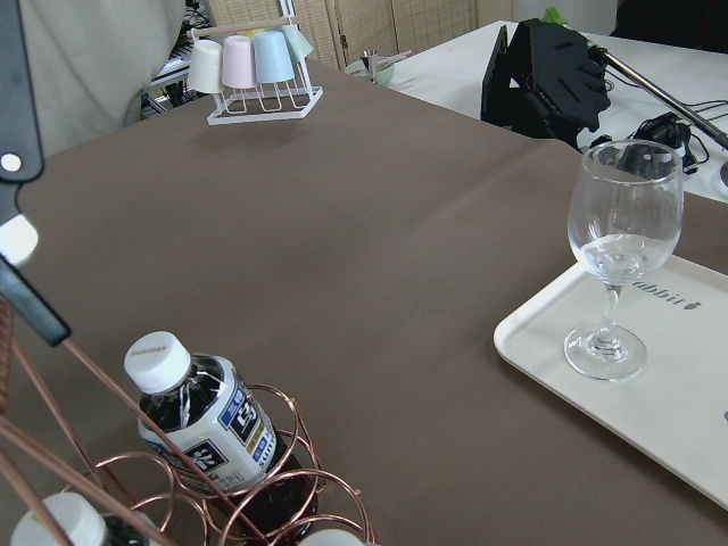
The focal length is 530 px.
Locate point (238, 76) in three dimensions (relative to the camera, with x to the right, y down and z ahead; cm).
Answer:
(-24.9, -38.1, 103.0)

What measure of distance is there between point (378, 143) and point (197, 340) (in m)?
0.481

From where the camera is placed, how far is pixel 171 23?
5.753 feet

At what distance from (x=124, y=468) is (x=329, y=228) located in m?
0.388

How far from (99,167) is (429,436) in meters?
0.924

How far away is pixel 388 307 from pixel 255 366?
15.7 cm

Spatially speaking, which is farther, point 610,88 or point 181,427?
point 610,88

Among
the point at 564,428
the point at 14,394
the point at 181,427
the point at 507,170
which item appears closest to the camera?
the point at 181,427

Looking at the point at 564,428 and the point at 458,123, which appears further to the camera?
the point at 458,123

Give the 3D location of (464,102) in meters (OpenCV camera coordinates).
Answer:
(0.231, -0.393, 1.226)

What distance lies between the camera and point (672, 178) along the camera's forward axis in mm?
344

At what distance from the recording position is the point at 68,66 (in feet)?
5.264

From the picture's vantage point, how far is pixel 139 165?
1.037m

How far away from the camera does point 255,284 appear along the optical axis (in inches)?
26.18

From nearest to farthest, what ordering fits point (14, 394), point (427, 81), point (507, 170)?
point (14, 394)
point (507, 170)
point (427, 81)

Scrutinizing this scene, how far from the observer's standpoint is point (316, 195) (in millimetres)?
814

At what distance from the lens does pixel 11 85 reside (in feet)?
0.469

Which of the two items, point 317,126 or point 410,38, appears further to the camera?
point 410,38

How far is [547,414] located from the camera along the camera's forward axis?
17.63 inches

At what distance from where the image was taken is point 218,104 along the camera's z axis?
3.834ft

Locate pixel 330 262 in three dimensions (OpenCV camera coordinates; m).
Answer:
(-0.045, -0.012, 0.673)

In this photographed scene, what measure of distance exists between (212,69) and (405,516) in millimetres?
927

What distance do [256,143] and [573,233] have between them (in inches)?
29.36
